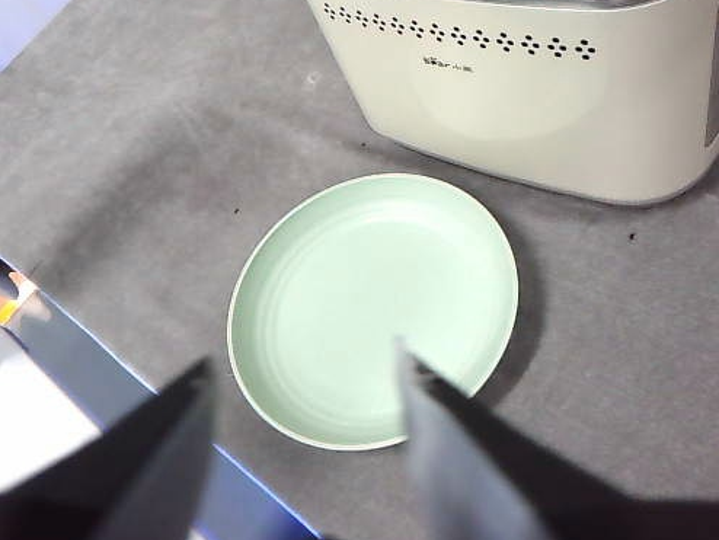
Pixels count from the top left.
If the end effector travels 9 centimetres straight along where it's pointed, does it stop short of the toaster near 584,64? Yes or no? Yes
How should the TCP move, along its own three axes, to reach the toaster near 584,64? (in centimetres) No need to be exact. 13 right / 4 up / 21 forward
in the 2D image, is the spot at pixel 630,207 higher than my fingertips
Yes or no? Yes
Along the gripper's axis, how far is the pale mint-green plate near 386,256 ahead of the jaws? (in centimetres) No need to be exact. 31
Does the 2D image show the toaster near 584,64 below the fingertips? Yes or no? No
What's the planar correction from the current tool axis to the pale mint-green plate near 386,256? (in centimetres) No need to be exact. 5 right / 10 down
